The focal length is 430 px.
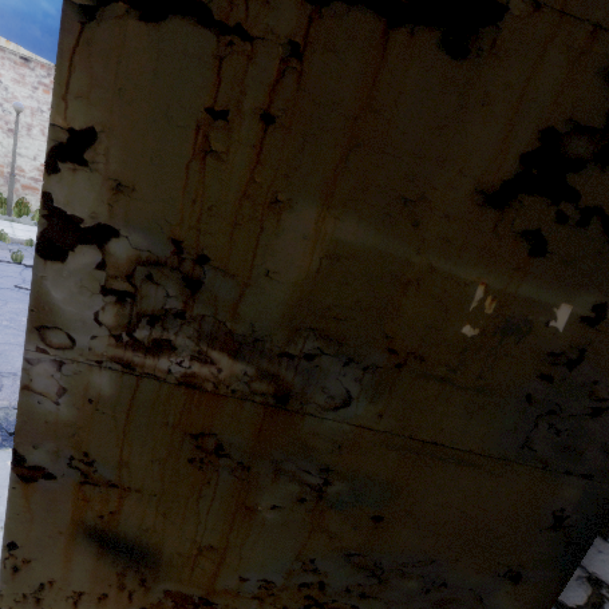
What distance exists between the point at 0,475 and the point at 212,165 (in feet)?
11.4

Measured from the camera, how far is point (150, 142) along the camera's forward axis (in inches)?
59.2

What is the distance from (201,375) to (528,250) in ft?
4.54

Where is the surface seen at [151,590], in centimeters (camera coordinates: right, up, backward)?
(-75, -141, -195)

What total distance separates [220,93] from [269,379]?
107cm

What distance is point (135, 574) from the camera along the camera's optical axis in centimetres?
192

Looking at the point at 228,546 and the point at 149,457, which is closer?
the point at 149,457

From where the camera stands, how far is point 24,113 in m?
14.9

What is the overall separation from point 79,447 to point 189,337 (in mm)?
698

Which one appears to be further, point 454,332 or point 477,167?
point 454,332

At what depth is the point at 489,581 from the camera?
2.16m

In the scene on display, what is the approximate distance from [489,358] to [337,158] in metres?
1.03

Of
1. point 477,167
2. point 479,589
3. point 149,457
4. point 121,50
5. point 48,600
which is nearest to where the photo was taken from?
point 121,50

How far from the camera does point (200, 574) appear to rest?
196cm

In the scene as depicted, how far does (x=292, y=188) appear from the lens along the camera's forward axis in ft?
5.24

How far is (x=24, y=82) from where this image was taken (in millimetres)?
14632

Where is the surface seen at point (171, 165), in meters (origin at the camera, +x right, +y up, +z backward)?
(-0.47, 0.48, -1.53)

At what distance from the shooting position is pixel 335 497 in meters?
1.94

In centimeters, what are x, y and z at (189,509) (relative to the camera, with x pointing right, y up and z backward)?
(-53, -94, -186)

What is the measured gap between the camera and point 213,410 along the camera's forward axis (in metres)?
1.76

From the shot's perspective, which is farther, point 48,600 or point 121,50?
point 48,600

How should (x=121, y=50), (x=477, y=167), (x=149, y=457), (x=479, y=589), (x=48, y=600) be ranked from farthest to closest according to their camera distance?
(x=479, y=589) > (x=48, y=600) > (x=149, y=457) > (x=477, y=167) > (x=121, y=50)

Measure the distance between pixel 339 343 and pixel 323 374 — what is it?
0.15 m
